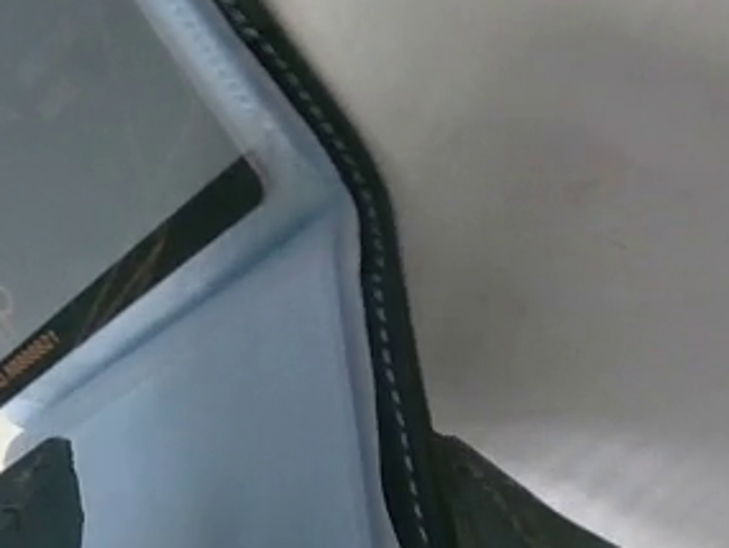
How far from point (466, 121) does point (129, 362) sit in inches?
2.75

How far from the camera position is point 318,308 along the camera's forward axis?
13.9 centimetres

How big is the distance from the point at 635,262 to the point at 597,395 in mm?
21

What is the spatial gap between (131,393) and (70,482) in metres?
0.032

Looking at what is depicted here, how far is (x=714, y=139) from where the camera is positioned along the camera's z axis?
0.127 meters

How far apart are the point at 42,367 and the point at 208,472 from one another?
0.049 meters

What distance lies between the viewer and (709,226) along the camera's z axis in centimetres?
13.1

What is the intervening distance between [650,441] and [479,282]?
0.033 m

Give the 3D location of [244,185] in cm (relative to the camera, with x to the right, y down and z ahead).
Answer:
(-1.8, -1.3, 14.6)

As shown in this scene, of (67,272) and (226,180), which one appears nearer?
(226,180)

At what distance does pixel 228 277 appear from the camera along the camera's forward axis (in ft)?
0.502

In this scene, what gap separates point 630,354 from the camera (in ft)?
0.463

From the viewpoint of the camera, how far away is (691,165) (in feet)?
0.424

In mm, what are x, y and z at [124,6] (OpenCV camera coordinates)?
(-35, -38, 144)

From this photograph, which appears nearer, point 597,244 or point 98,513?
point 597,244

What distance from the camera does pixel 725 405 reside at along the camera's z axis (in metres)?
0.138

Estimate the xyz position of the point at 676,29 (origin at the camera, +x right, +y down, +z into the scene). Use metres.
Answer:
(0.037, -0.029, 0.125)

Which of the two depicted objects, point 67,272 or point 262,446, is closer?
point 262,446

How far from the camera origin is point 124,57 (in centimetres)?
14.6

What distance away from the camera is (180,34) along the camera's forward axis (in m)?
0.142

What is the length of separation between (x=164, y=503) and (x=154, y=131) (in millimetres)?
57
